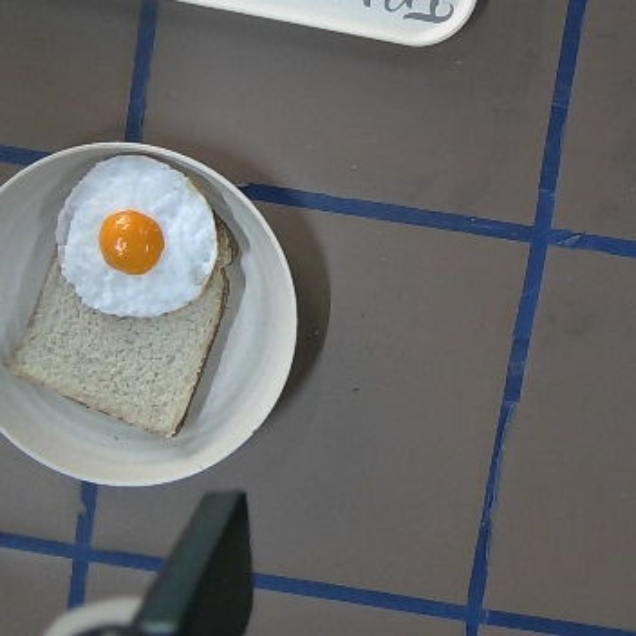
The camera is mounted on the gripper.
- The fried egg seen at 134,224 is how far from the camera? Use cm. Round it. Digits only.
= 46
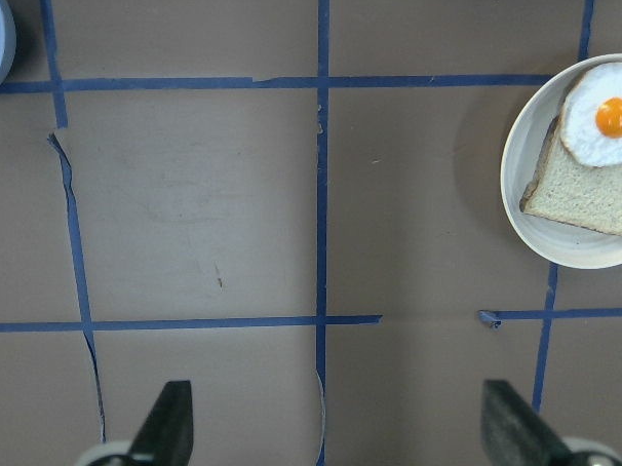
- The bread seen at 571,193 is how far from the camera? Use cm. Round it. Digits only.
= 45
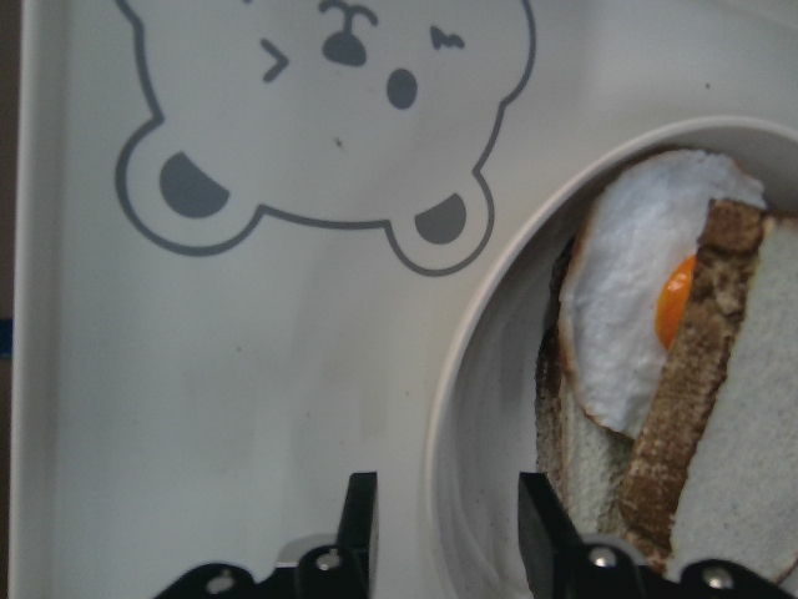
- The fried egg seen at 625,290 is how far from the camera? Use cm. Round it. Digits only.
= 17
